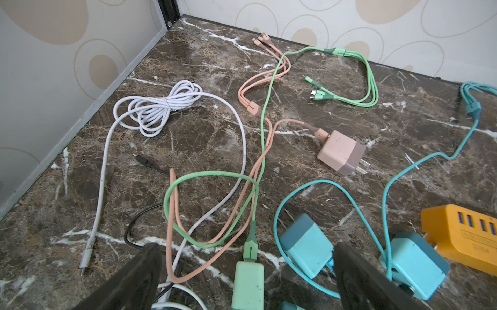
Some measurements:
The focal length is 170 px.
Left or right of the gripper: the pink charger at (342,153)?
right
What translation, sideways and vertical only, points the jaws at the pale green plug at (247,284)? I need it in centimeters.
right by 0.2, down by 7.5
